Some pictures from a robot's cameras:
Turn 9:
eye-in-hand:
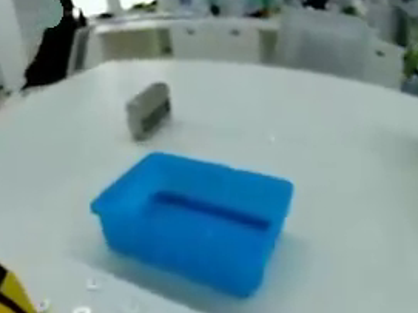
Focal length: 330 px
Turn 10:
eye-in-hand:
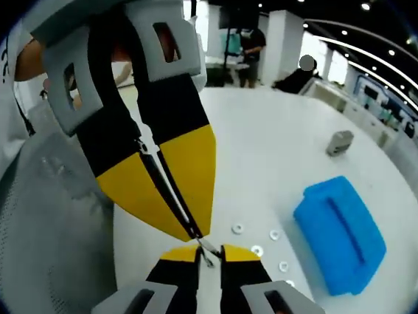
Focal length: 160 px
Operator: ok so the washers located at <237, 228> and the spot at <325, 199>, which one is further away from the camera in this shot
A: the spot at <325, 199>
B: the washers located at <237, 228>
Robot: A
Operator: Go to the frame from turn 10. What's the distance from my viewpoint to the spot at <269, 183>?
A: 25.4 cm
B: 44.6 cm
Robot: A
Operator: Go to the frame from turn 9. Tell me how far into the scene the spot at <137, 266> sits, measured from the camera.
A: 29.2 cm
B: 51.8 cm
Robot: A
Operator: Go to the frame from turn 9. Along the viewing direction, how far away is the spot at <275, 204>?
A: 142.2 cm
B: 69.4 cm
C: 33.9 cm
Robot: C
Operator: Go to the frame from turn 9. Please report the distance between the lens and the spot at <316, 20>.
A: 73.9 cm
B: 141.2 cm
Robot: B
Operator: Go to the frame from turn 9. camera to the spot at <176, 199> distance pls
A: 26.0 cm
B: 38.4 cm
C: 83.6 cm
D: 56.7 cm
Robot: B
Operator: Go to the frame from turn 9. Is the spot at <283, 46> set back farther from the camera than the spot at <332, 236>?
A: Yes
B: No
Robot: A
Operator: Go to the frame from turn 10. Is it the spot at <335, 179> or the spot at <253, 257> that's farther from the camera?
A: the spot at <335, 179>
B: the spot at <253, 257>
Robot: A
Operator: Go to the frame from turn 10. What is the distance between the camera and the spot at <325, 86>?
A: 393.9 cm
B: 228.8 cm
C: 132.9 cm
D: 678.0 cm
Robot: B
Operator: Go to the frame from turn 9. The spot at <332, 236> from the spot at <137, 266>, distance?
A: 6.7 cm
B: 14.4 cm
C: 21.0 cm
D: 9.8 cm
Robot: C
